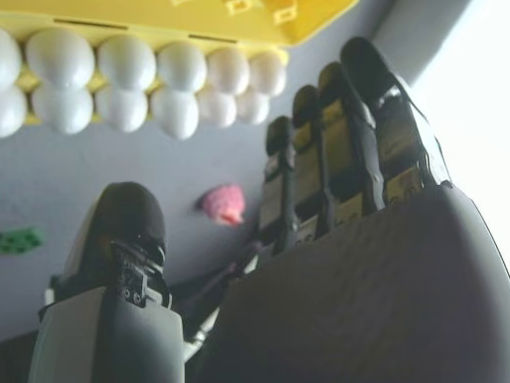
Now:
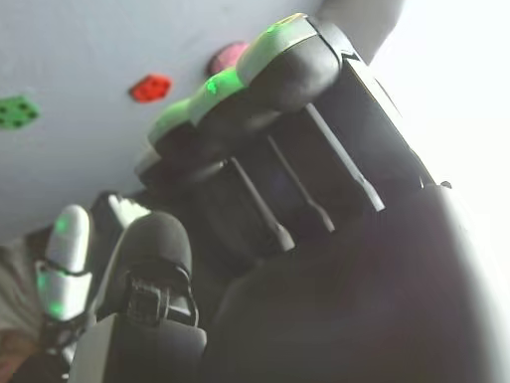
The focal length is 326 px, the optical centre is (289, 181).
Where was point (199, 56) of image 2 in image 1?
[190, 195]
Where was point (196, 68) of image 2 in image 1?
[187, 204]
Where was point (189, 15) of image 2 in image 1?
[185, 168]
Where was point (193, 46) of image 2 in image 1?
[186, 188]
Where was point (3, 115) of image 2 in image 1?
[11, 244]
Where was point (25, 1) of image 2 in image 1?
[52, 166]
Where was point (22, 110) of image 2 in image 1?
[27, 240]
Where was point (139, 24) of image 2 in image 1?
[142, 176]
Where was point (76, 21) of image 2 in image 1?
[90, 177]
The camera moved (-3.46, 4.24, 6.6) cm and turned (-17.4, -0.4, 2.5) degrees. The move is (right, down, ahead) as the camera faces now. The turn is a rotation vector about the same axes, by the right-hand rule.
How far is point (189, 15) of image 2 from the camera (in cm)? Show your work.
Same point in image 1: (185, 168)
Lens distortion: small
Without the rotation = (185, 168) rotated by (17.4, 0.4, -2.5) degrees = (179, 70)
Disparity in y = 70 - 15 = 55 px
Pixels from centre = 70 - 181 = -111 px
Depth = (focal length * move down - pixels from centre * move ahead) / disparity = (326 * 4.24 - (-111) * 6.6) / 55 = (1382.24 - (-732.6)) / 55 = 2114.84 / 55 = 38.5 cm
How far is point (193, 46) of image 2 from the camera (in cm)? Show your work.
Same point in image 1: (186, 188)
Lens distortion: small
Without the rotation = (186, 188) rotated by (17.4, 0.4, -2.5) degrees = (183, 91)
Disparity in y = 91 - 46 = 45 px
Pixels from centre = 91 - 181 = -90 px
Depth = (focal length * move down - pixels from centre * move ahead) / disparity = (326 * 4.24 - (-90) * 6.6) / 45 = (1382.24 - (-594)) / 45 = 1976.24 / 45 = 43.9 cm
